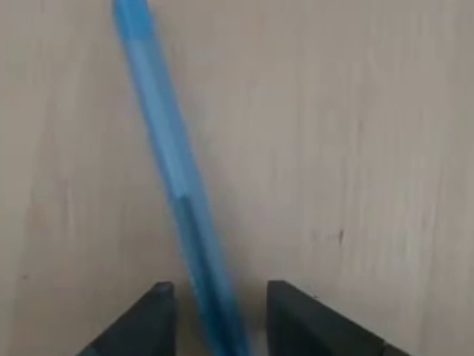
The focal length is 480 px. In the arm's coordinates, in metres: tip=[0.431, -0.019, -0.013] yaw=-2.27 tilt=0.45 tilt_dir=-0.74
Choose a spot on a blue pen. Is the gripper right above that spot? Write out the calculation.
Blue pen: at (165, 143)
Spot straight below the gripper: (217, 313)
Offset right in the picture: about -0.012 m
Offset up in the picture: about 0.036 m
Picture right, in the arm's axes = (cos(yaw), sin(yaw)) = (cos(-2.27), sin(-2.27)) = (-0.644, -0.765)
Picture up, in the arm's axes = (-sin(yaw), cos(yaw)) = (0.765, -0.644)
Move = offset right * picture right + offset up * picture up = -0.012 * (-0.644, -0.765) + 0.036 * (0.765, -0.644) = (0.035, -0.014) m
Target = tip + move = (0.431, -0.019) + (0.035, -0.014) = (0.466, -0.033) m
Distance to move = sqrt(0.035^2 + (-0.014)^2) = 0.038 m
Lined up (within 0.02 m)? 0.038 >= 0.02, so no
